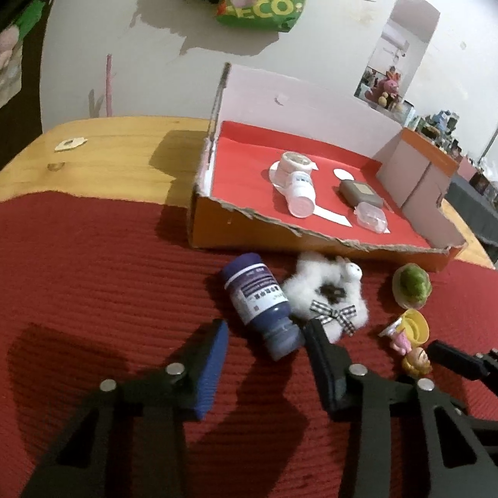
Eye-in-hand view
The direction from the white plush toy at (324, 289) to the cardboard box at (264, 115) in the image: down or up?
Up
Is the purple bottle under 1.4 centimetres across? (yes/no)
No
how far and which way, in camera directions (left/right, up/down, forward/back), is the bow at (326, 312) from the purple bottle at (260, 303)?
3.8 centimetres to the right; 0.8 centimetres down; 1.6 centimetres forward
